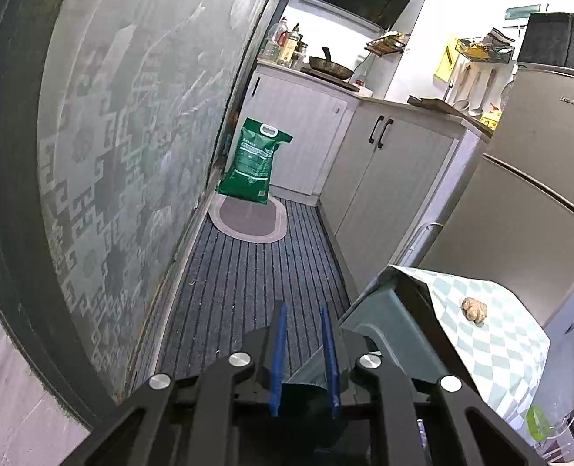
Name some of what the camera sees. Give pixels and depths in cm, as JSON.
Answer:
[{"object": "crumpled brown nutshell-like scrap", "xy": [474, 309], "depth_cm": 28.6}, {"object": "striped floor mat", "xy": [242, 283], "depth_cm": 86.7}, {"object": "grey plastic stool", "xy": [376, 323], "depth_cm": 32.8}]

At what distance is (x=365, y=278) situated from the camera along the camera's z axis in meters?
0.878

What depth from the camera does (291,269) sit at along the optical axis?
1.022 meters

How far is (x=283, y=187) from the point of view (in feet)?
5.074

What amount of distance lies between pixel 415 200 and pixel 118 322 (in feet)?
2.483

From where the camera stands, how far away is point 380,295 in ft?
1.114

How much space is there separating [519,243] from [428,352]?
0.370 meters

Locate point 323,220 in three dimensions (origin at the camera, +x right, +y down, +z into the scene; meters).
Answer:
(0.196, -0.070, 1.431)

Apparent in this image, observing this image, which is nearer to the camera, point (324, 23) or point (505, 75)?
point (505, 75)

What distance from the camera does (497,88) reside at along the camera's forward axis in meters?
0.876

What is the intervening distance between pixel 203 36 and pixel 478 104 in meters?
1.368

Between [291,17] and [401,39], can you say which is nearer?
[401,39]

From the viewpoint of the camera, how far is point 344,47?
150.8 cm

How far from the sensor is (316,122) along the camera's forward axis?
4.434ft

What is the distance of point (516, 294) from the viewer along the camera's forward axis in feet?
1.220

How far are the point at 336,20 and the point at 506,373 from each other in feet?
6.689

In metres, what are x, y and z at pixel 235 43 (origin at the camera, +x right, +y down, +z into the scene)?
(-0.146, -0.507, 0.575)

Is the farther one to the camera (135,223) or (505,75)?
(505,75)
